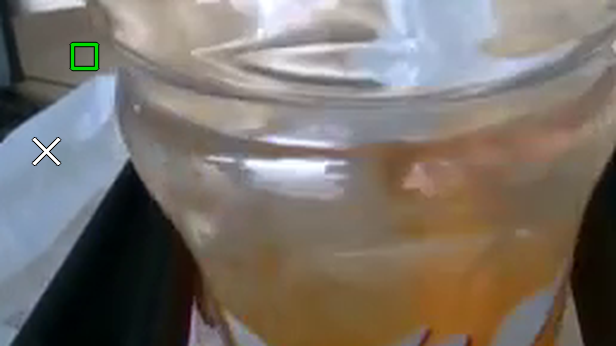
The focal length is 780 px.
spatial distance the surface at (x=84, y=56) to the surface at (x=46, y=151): 0.369 m
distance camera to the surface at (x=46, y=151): 0.594 m
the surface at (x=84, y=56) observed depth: 0.935 m
